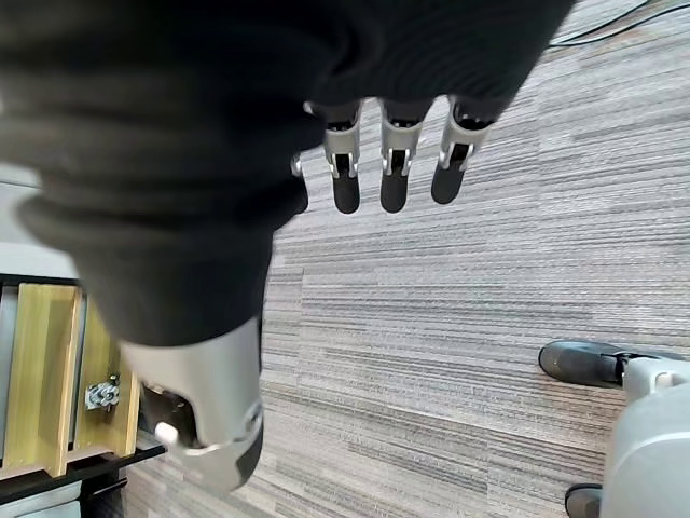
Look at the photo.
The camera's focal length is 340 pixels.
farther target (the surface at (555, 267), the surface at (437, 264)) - the surface at (437, 264)
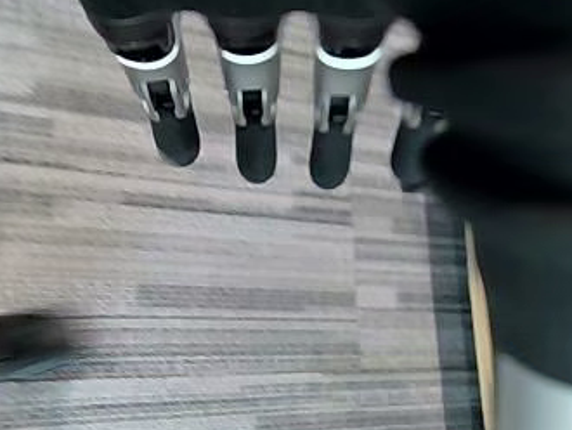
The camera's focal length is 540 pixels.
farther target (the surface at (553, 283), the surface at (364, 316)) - the surface at (364, 316)
